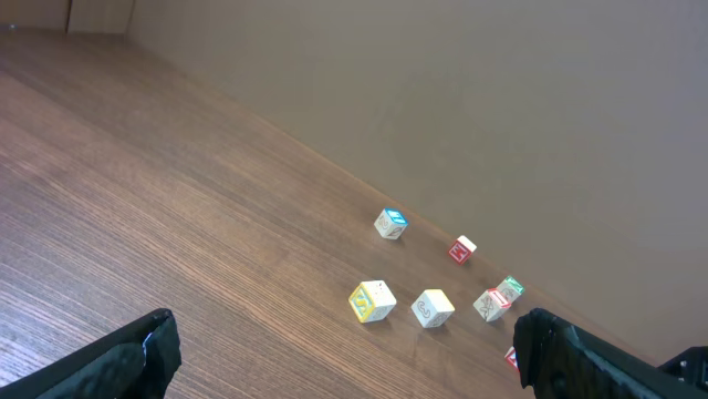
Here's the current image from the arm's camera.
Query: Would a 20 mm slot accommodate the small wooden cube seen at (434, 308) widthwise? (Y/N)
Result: N.
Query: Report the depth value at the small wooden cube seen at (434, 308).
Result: 382 mm.
